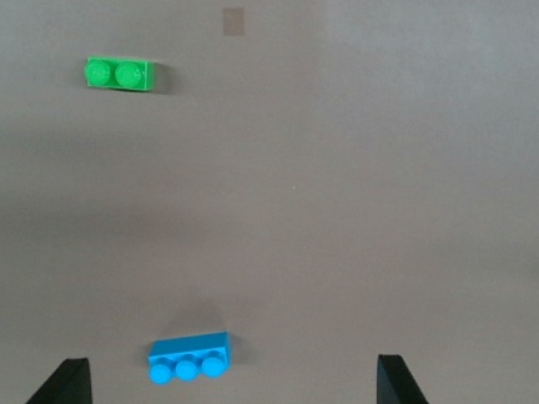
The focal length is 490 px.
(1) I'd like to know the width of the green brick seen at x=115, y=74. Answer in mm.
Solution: 32 mm
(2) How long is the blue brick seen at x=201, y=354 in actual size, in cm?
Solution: 9.9 cm
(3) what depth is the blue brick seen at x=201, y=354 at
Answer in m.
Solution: 0.586 m
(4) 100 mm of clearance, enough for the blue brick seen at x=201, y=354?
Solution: yes
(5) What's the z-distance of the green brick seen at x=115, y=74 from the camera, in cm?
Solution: 51.2 cm
